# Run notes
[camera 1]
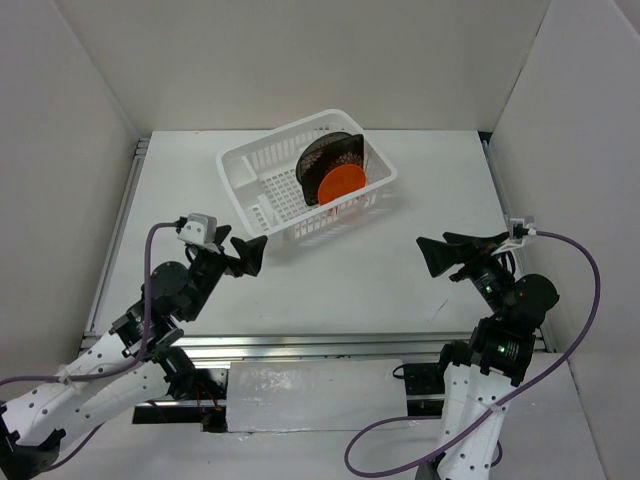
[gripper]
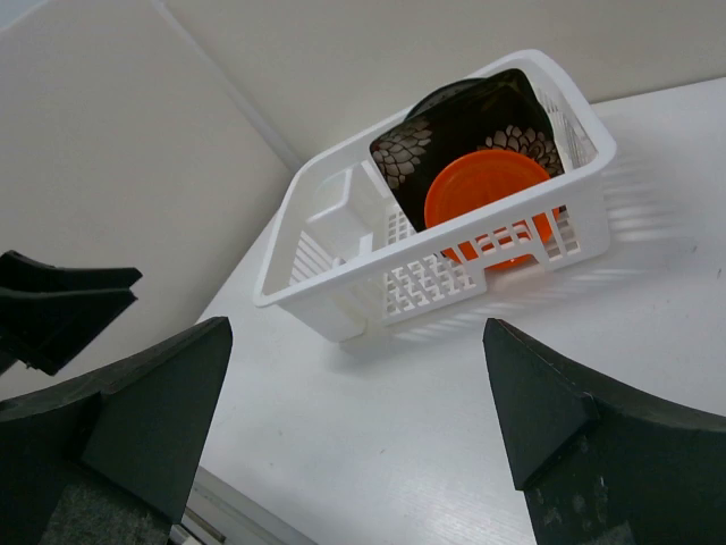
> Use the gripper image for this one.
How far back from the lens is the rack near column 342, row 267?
approx. 19 inches
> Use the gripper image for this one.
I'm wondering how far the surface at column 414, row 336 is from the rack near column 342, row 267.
approx. 6 inches
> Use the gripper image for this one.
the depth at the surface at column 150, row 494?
approx. 4 inches
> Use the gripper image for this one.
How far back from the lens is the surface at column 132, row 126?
approx. 34 inches
